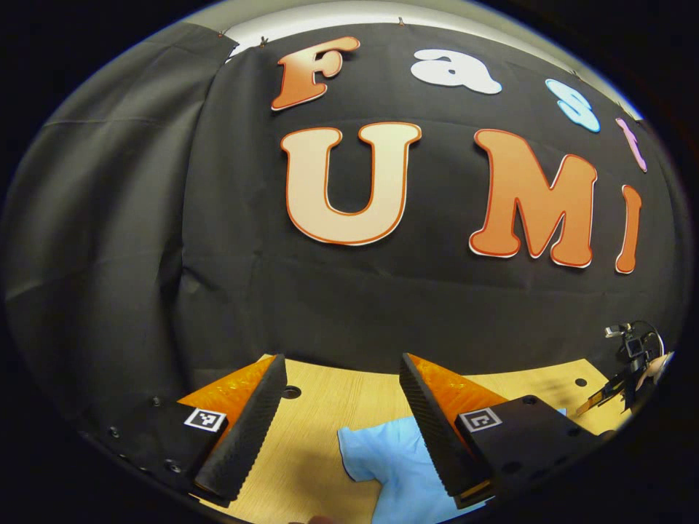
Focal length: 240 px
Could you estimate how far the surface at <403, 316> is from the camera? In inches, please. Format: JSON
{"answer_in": 20.1}
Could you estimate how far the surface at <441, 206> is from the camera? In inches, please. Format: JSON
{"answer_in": 16.8}
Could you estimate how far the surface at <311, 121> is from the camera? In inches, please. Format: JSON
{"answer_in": 18.5}
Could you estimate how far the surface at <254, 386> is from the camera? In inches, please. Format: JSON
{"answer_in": 3.9}
